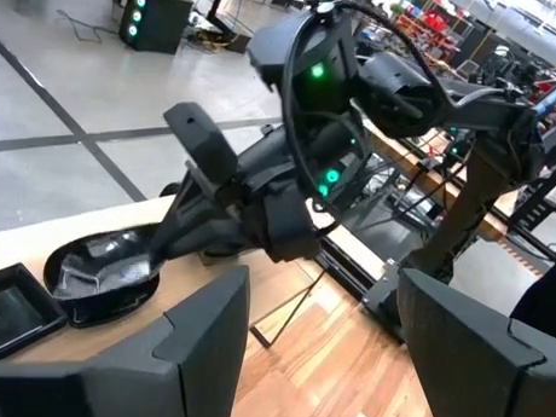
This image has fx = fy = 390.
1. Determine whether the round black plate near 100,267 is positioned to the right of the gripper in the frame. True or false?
false
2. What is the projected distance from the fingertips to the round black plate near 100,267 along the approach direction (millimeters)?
216 millimetres
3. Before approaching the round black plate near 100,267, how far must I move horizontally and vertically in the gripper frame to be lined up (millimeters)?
186 millimetres left, 104 millimetres down
